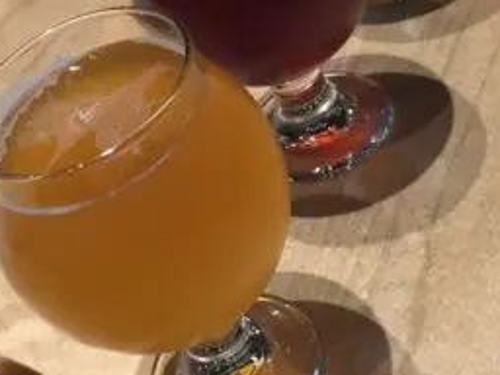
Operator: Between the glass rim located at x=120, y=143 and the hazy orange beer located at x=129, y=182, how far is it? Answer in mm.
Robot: about 10 mm
